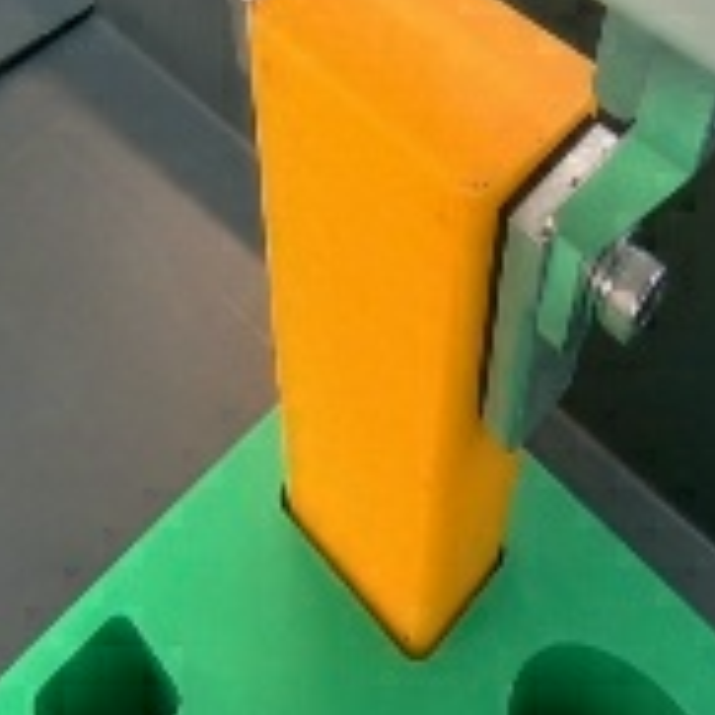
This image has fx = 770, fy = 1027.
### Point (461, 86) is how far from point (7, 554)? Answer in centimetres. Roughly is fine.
About 20 centimetres.

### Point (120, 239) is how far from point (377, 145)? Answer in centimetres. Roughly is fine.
About 24 centimetres.

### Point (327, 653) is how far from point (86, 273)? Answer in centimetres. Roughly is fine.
About 19 centimetres.

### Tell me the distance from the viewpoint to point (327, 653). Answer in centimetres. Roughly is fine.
About 18 centimetres.

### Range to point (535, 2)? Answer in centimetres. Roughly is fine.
About 24 centimetres.

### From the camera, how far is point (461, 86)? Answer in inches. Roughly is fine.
About 5 inches.

